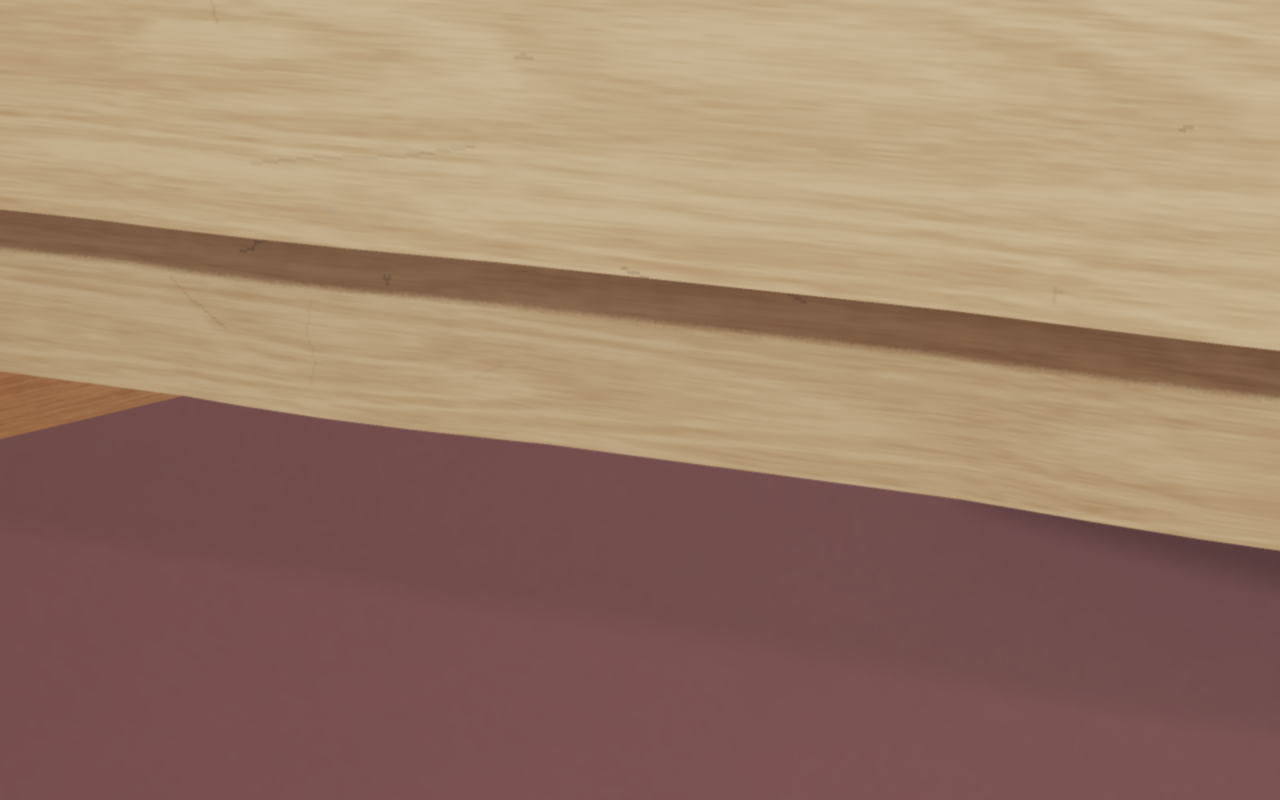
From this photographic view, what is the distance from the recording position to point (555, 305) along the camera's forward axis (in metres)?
0.28

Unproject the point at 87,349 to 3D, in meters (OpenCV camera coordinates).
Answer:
(-0.090, -0.008, 0.312)

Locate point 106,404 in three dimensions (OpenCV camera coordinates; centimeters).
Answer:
(-86.9, 0.7, 314.0)

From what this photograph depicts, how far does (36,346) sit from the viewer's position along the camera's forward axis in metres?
0.32

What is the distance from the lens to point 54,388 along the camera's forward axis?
3212mm

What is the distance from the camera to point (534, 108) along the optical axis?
0.26m

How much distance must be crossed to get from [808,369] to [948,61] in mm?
54

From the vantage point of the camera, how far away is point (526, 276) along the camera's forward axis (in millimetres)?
284

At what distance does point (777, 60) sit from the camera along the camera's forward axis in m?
0.24

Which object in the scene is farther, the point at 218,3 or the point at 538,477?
the point at 538,477

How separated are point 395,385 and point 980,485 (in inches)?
3.53

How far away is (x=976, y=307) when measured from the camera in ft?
0.80

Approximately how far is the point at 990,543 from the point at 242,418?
251 mm

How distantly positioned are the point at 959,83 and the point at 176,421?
0.45 m

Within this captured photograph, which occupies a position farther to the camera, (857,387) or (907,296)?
(857,387)

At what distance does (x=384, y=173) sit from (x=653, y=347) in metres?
0.05

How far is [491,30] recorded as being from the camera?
255 millimetres

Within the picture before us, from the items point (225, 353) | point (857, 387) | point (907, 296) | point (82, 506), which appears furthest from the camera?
point (82, 506)

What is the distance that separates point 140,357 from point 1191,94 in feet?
0.56

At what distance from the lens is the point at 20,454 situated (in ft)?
1.98

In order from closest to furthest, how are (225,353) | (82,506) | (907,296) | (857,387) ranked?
(907,296) → (857,387) → (225,353) → (82,506)

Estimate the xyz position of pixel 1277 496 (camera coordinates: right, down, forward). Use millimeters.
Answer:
(85, 13, 257)

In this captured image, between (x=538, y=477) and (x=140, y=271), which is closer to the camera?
(x=140, y=271)
